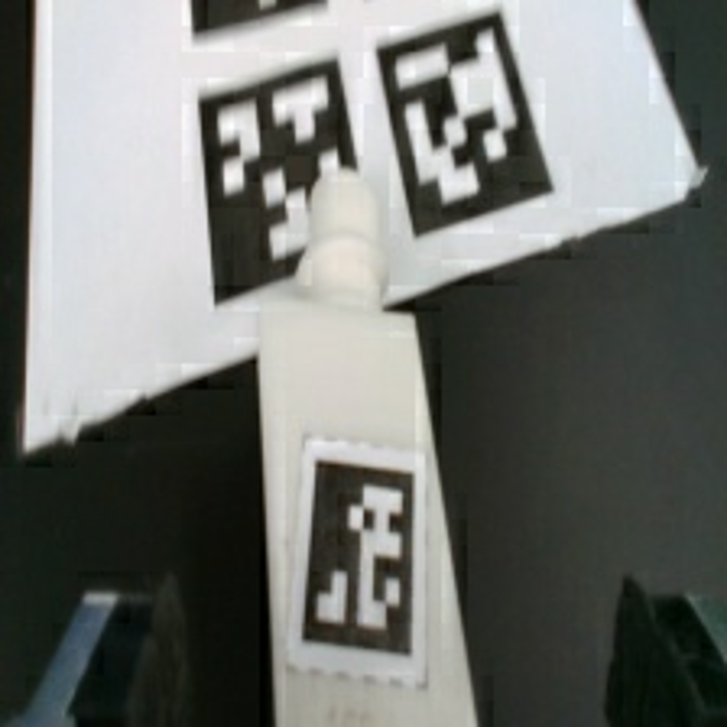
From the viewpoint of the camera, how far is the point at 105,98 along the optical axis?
0.554 feet

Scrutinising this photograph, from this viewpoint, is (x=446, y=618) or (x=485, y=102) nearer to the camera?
(x=446, y=618)

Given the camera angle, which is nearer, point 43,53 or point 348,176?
point 348,176

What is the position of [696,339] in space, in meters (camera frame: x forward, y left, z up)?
(0.154, -0.098, 0.003)

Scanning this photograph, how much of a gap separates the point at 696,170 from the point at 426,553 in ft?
0.444

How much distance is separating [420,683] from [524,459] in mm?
63

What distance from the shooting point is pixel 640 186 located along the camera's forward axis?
0.553 feet

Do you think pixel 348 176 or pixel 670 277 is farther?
pixel 670 277

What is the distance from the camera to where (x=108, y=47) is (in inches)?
6.89

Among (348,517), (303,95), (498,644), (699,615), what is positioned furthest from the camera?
(303,95)

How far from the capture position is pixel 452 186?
0.541 ft

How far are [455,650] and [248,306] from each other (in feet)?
0.282

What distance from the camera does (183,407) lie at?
0.141 m

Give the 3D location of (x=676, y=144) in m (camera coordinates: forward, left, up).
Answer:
(0.174, -0.104, 0.041)

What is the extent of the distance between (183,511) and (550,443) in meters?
0.099

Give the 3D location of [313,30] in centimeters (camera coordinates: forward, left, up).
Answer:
(18.1, 2.0, 6.5)

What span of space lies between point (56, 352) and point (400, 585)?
108mm

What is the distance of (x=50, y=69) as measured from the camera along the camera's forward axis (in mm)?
172

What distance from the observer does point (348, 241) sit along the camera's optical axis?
0.405 ft

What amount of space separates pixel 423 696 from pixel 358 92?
12.0 cm

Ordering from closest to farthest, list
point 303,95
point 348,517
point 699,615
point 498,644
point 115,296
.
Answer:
point 699,615 < point 348,517 < point 498,644 < point 115,296 < point 303,95

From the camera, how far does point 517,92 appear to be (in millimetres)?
177

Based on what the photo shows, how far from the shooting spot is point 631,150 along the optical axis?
6.78 inches
